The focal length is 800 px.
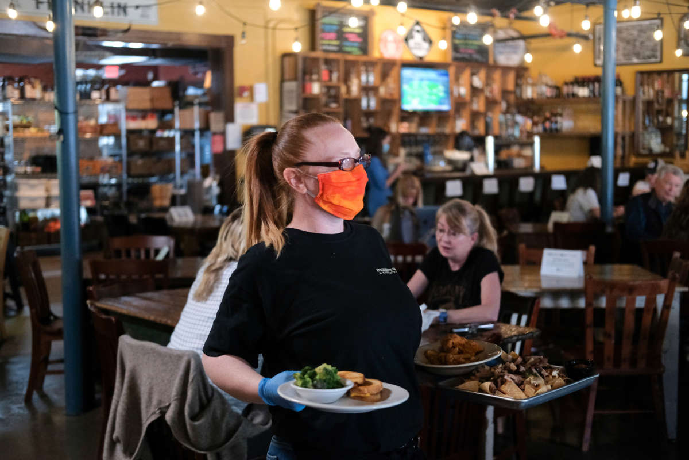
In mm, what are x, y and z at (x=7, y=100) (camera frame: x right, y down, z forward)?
(-3842, -1468, 9141)

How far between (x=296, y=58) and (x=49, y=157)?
10.4ft

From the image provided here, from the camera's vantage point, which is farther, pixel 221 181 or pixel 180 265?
pixel 221 181

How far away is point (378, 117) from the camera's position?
11125 mm

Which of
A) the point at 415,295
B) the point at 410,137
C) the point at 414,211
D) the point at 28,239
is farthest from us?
the point at 410,137

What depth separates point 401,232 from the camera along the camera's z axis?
597 centimetres

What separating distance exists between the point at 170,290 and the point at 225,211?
4.75 metres

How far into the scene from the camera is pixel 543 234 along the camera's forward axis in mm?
6332

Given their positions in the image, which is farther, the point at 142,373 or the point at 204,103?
the point at 204,103

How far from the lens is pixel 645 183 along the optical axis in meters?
8.52

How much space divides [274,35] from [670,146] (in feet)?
20.7

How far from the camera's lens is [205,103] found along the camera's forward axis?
10.6 metres

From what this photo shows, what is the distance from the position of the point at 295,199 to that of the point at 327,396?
1.64 feet

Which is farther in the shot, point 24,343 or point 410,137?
point 410,137

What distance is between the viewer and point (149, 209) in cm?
1009

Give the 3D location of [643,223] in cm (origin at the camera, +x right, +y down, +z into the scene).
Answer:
(240, -5, 643)

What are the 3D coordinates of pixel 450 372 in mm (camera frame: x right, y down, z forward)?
(294, 394, 2225)

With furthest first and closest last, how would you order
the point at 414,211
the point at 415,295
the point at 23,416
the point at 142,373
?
the point at 414,211 → the point at 23,416 → the point at 415,295 → the point at 142,373

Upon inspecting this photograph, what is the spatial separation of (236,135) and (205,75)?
149 centimetres

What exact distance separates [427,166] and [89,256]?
15.0ft

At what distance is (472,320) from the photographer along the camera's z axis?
11.4 ft

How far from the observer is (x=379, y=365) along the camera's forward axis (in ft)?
5.59

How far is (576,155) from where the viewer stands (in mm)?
13133
